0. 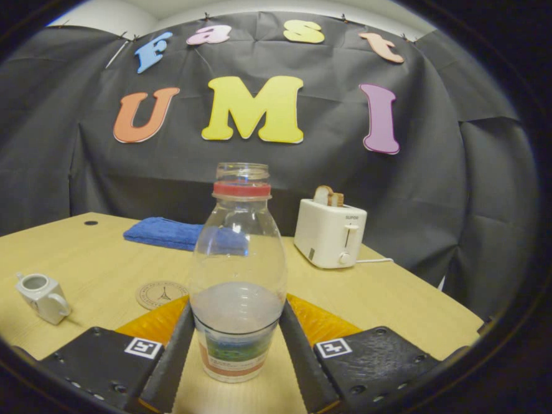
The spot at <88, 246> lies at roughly 32.7 cm from the camera.
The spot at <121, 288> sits 21.8 cm from the camera.
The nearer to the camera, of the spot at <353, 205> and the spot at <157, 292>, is the spot at <157, 292>.
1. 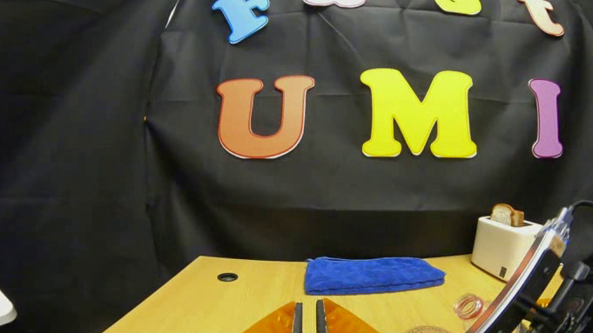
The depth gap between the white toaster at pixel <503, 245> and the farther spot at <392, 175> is 22.0 cm.
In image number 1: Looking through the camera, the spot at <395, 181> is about 71.5 cm away.
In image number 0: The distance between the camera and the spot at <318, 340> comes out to 7.8 cm.
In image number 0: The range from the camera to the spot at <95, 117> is 63.1 cm.
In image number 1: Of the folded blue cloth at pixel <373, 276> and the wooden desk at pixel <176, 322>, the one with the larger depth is the folded blue cloth.
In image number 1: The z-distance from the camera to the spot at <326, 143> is 76.8 cm.
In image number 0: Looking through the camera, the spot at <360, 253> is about 56.7 cm away.
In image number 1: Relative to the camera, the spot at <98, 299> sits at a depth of 58.4 cm.
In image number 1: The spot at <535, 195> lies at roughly 62.0 cm from the camera.
